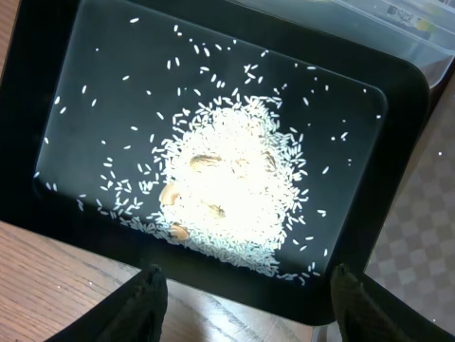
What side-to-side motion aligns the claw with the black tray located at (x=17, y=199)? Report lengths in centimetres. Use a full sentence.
Measured sideways from the fingers, the position of the black tray is 17.2 cm left.

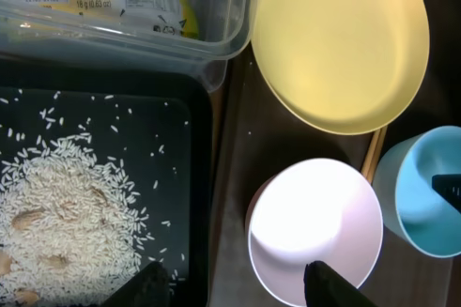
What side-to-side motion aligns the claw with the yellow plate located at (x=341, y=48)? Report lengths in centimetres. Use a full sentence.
Measured sideways from the fingers, the position of the yellow plate is 10.3 cm right.

